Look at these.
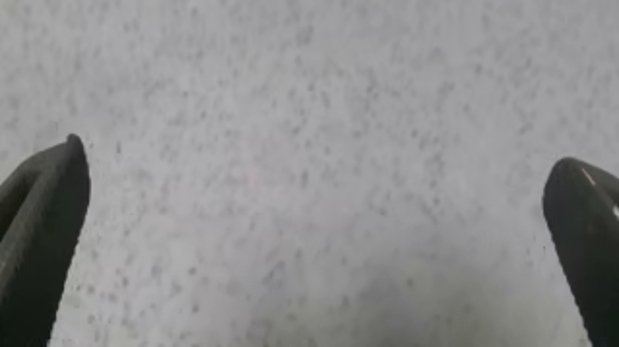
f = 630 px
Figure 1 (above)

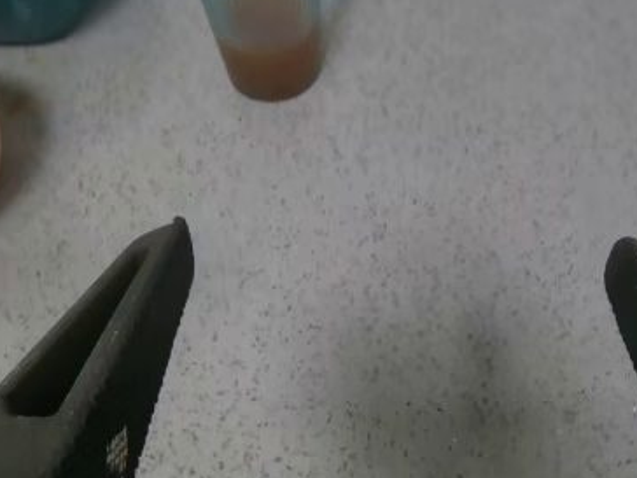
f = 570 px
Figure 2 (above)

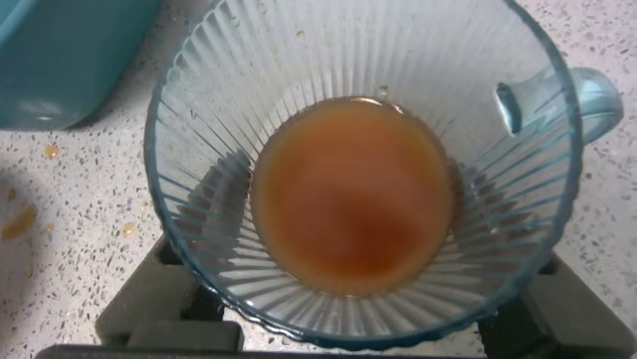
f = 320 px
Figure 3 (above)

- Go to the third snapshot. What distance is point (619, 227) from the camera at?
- 14.8 centimeters
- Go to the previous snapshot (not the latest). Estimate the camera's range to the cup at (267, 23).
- 37.2 centimeters
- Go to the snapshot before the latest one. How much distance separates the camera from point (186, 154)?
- 41.5 centimeters
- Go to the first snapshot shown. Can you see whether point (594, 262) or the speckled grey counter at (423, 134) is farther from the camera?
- The speckled grey counter at (423, 134)
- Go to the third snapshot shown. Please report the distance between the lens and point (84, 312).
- 17.3 centimeters
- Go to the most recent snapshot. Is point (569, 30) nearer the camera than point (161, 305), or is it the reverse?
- Point (161, 305)
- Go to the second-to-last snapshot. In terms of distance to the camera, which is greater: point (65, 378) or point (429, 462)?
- Point (429, 462)
